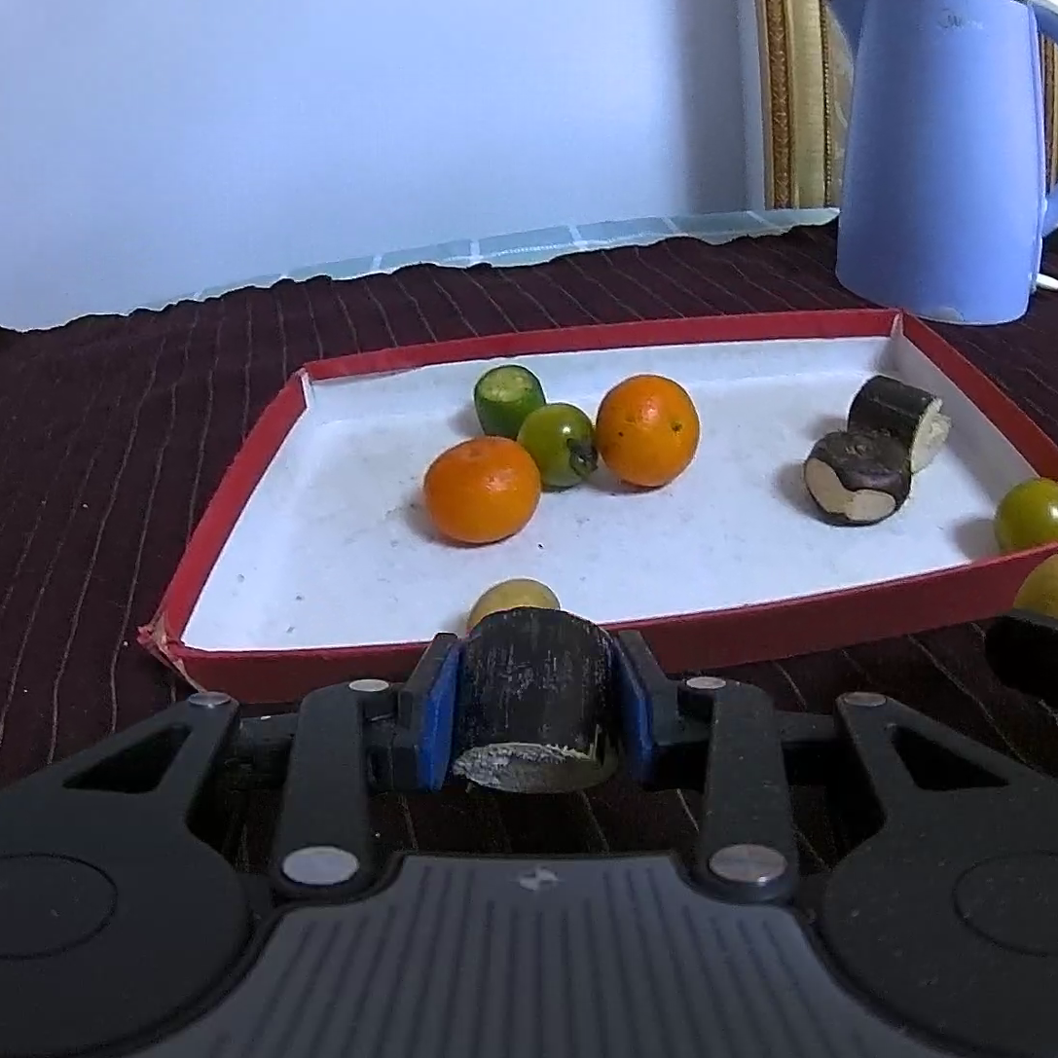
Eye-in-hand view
**A person facing the same way as the camera: which side of the orange fruit located at column 481, row 485 is the blue electric kettle on for them, right or left?**
right

**In the camera image, is it false that the blue electric kettle isn't on the orange fruit located at column 481, row 485's right?**
yes

**Imagine walking toward the camera from a point far beyond both objects along its line of sight. Which would you reach first, the blue electric kettle or the orange fruit located at column 481, row 485?**
the blue electric kettle

**If the gripper always grabs whichever remaining object is closest to the camera, would it grab the blue electric kettle later than the orange fruit located at column 481, row 485?**
yes

**Compared with panning right, does panning the camera left carry more or less chance of the shallow red-rimmed tray located at column 312, row 573 blocking the middle of the view?**
more

